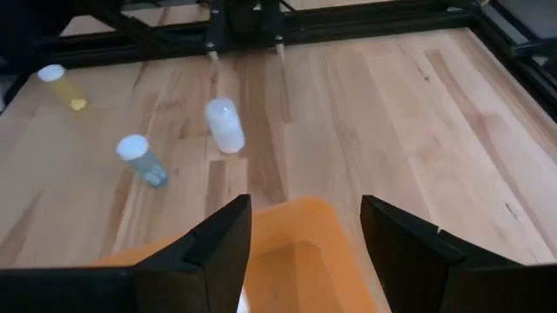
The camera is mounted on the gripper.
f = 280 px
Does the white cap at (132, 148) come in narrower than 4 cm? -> yes
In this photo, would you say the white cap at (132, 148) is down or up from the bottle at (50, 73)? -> down
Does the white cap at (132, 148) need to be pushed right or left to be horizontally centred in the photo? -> right
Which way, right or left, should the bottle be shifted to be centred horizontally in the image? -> right
